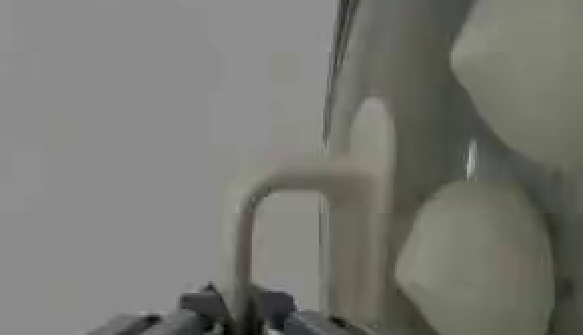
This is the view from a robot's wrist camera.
camera-to-surface at (53,101) minus camera-to-surface at (447,67) (centimetres)? Reply in plain English.
Answer: Around 15.9 cm, I think.
Quick one: depth of the surface at (301,15) (centimetres)? Reply in plain English.
Answer: The camera is 47.4 cm from the surface at (301,15).
What depth does the camera see the surface at (51,251) at (centimetres)? Reply in plain English.
Answer: Looks like 45.6 cm.
depth from camera for the surface at (311,7)
Give it in centimetres. Reply in plain English.
Answer: 47.5 cm or so.
Please determine how far apart the surface at (51,251) and the surface at (447,67) are. Give it in centimetres. Reply in plain English.
Answer: I get 30.7 cm.
Checking: how far is the surface at (77,179) from my camera right now (centimetres)? Reply in plain English.
Answer: 45.4 cm.
Tell me the distance from the viewpoint to the surface at (215,215). Give it in centimetres. Reply in plain English.
Answer: Close to 47.7 cm.
How far is it from the surface at (77,179) over to the surface at (53,101) (centimetres)? Reply in plain English.
Answer: 5.8 cm or so.
